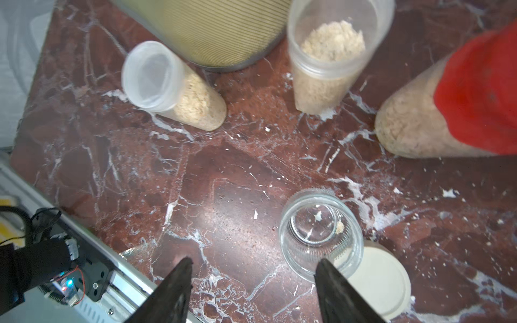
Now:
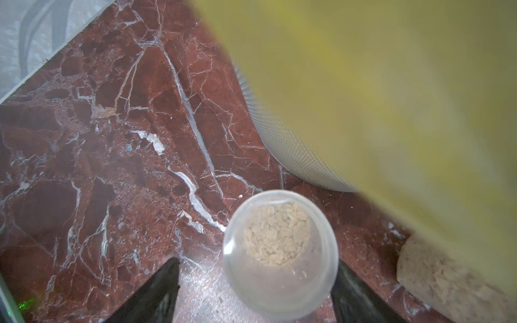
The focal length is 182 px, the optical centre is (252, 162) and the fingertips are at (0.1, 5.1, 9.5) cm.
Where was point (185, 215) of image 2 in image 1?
[154, 133]
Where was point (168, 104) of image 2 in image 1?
[118, 64]
